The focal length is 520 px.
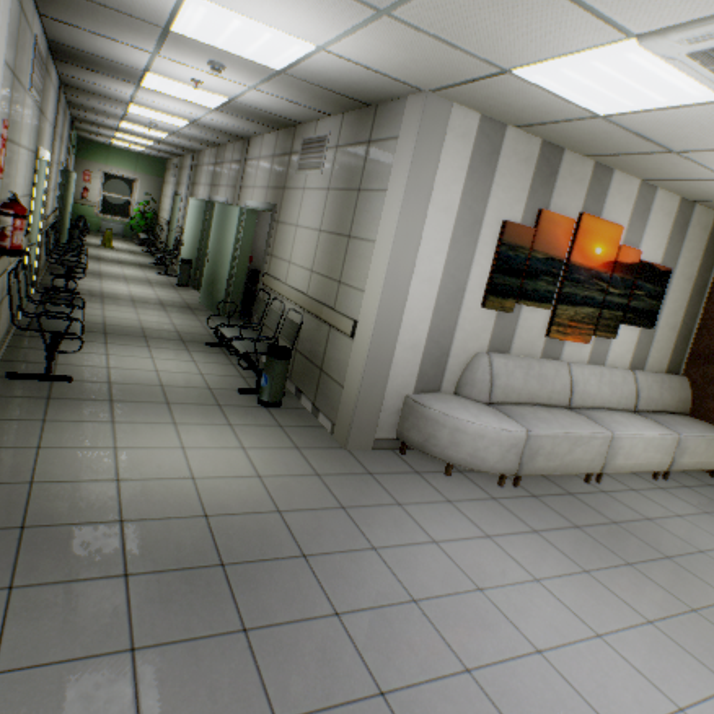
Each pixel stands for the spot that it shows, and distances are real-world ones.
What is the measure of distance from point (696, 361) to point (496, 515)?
14.9 ft

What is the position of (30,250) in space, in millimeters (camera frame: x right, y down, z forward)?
(-4157, -1382, 6670)

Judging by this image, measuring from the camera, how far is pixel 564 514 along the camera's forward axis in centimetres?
467

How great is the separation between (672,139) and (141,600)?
4908mm

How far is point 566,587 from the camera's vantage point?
357 centimetres

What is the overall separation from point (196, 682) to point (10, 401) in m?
3.27

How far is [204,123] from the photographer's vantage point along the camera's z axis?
8678mm

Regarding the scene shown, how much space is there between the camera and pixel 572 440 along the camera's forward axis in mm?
5114

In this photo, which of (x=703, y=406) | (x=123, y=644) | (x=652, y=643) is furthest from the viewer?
(x=703, y=406)

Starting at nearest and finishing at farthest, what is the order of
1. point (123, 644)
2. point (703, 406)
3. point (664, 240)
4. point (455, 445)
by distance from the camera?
point (123, 644) → point (455, 445) → point (664, 240) → point (703, 406)

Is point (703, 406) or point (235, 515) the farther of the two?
point (703, 406)

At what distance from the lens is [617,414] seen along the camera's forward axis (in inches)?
235

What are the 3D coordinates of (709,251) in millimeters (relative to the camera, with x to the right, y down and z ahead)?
(4661, -1402, 6695)

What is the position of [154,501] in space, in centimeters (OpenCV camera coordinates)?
(-132, 93, 352)

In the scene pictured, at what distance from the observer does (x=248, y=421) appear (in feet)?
17.0

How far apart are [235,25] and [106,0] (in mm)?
1043

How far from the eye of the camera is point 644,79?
3091 millimetres

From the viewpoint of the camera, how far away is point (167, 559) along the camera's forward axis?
2999 millimetres

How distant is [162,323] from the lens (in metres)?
8.28

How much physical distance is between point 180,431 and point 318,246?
2656mm

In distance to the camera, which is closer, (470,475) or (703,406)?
(470,475)

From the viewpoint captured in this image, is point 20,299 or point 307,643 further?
point 20,299

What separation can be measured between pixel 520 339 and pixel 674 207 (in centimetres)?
267
